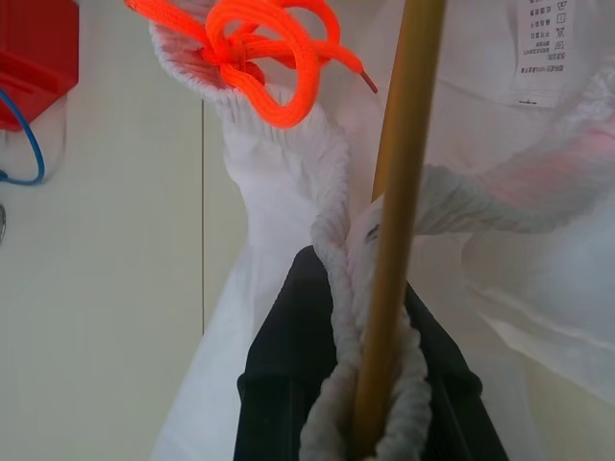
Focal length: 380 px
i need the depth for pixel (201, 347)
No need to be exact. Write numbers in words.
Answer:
nine inches
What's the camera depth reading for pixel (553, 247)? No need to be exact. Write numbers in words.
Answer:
five inches
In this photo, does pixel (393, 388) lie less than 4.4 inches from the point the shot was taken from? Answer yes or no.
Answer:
yes
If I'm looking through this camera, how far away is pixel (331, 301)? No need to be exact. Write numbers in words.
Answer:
three inches
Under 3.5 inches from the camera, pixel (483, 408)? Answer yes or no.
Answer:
yes
